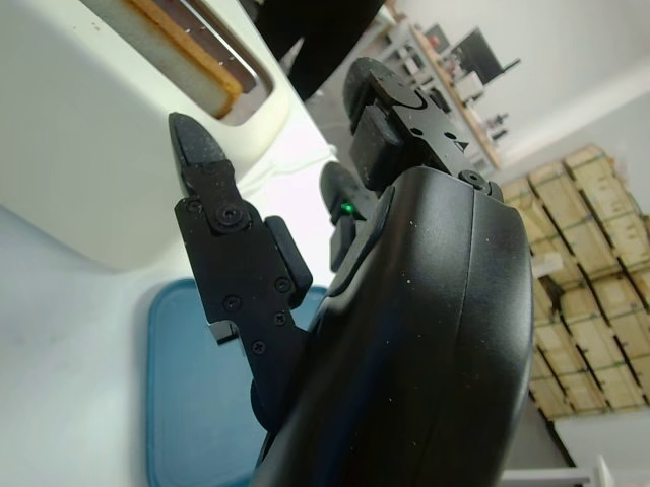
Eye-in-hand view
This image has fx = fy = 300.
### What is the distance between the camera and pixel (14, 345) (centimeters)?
About 18.4 centimeters.

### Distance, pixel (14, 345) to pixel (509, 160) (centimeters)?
About 350.6 centimeters.

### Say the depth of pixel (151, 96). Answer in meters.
About 0.137 meters.

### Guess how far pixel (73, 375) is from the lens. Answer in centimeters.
About 19.7 centimeters.

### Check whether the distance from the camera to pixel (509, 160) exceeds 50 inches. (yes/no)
Yes.

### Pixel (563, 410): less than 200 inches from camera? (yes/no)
Yes.

